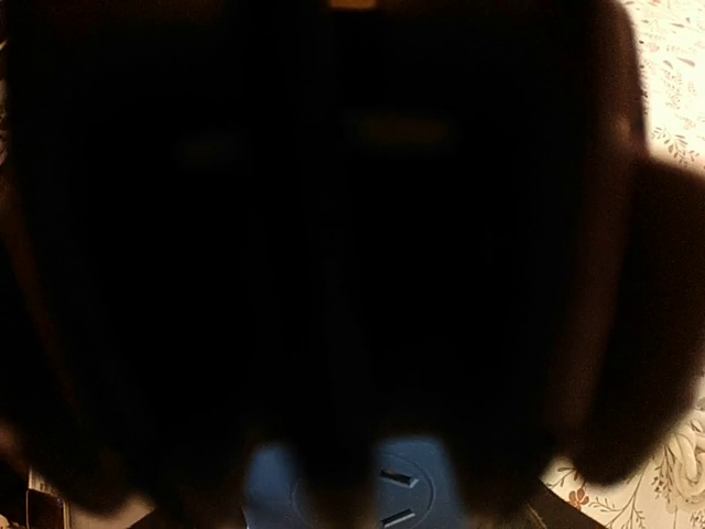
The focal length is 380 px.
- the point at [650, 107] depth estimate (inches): 12
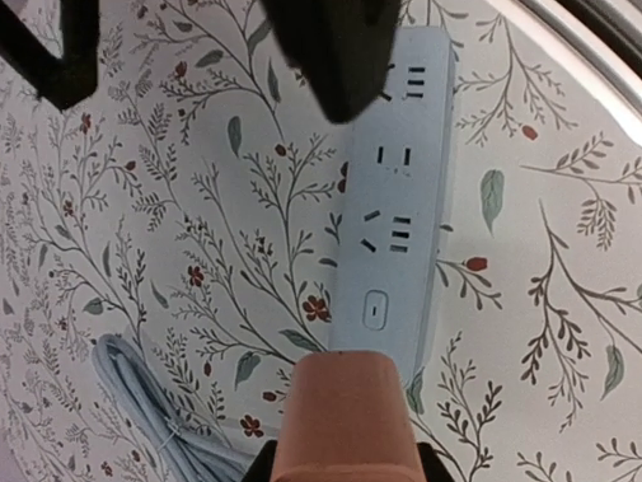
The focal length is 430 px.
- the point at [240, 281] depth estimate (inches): 10
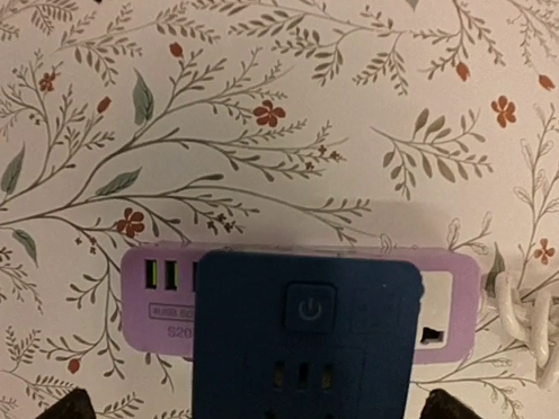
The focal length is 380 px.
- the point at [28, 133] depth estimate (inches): 8
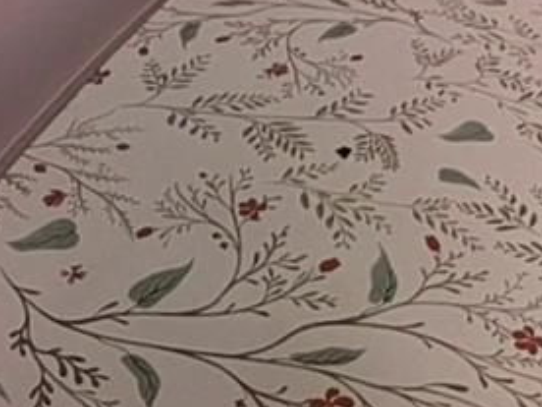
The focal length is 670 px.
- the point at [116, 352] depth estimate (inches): 10
